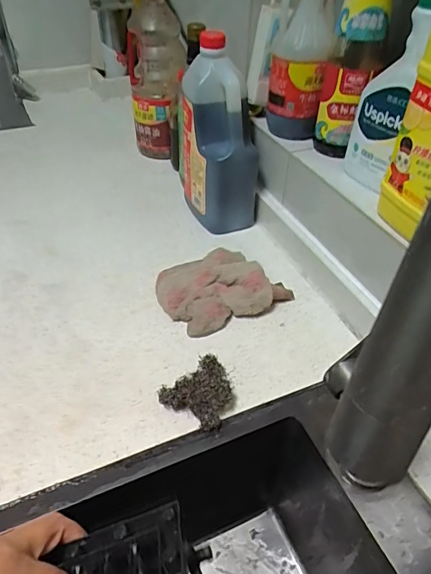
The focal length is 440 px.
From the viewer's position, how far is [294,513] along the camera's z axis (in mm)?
567

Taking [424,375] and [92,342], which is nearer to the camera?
[424,375]

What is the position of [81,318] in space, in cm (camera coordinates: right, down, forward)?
(-16.2, 3.8, 53.0)

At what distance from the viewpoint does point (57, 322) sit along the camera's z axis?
0.526m

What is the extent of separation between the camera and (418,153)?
40.8 centimetres

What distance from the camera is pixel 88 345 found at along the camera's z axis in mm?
501

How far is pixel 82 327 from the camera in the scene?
51.9cm

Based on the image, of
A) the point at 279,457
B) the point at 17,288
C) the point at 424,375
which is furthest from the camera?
the point at 17,288

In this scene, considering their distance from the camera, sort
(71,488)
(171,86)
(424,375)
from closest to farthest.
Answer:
1. (424,375)
2. (71,488)
3. (171,86)

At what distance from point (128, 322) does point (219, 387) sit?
0.150 meters

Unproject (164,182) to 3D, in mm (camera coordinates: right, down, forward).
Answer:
(-95, -196, 817)

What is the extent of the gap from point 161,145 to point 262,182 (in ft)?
0.874

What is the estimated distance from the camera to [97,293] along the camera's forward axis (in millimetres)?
561

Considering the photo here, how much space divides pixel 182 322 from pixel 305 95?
34.3cm

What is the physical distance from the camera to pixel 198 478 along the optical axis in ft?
1.417

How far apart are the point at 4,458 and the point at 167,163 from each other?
59.8cm

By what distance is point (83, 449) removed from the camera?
41.5 centimetres

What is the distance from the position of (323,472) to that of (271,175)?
414 millimetres

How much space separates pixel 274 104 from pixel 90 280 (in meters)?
0.350

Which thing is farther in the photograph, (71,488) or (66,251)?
(66,251)

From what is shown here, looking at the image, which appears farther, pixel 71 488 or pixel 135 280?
pixel 135 280

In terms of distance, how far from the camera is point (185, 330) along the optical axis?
0.522 m

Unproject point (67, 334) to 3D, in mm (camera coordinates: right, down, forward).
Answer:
(-174, 56, 513)
